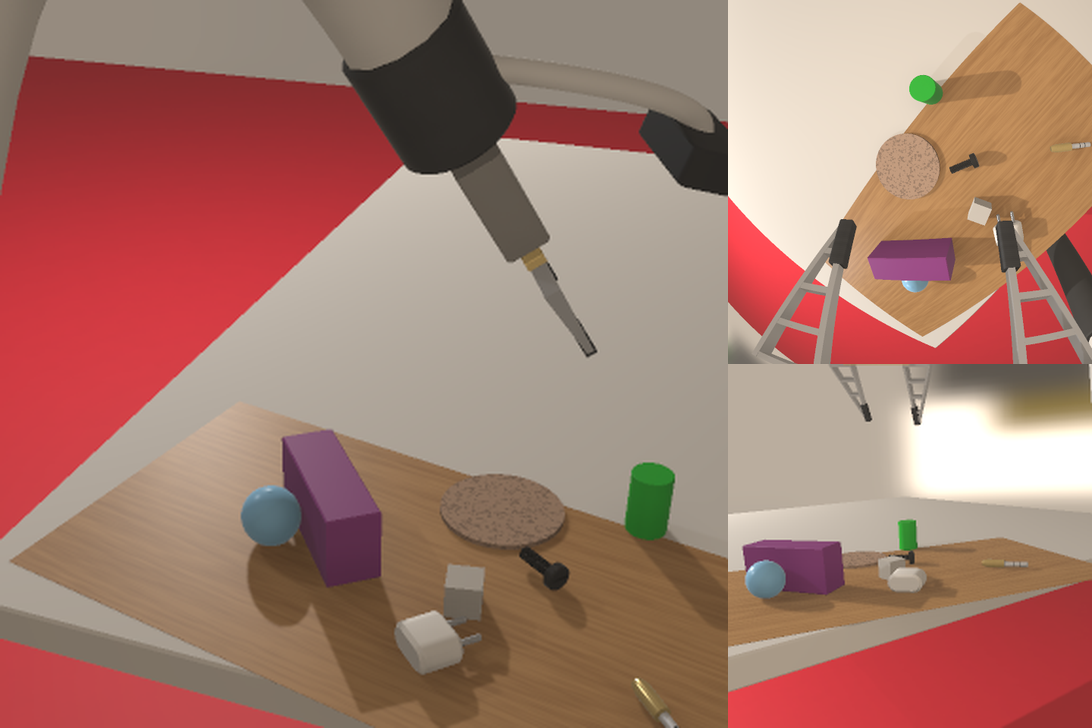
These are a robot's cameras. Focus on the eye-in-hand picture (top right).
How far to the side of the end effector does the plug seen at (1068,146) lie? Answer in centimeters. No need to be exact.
Right 17 centimeters.

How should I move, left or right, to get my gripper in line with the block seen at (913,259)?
Left.

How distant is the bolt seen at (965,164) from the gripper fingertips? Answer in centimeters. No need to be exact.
Approx. 18 centimeters.

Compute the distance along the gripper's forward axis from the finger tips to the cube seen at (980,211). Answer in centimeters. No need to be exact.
Approx. 11 centimeters.

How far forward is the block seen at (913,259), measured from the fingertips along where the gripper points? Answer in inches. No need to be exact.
Approx. 2 inches.

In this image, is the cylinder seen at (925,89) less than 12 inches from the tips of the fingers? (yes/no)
Yes.

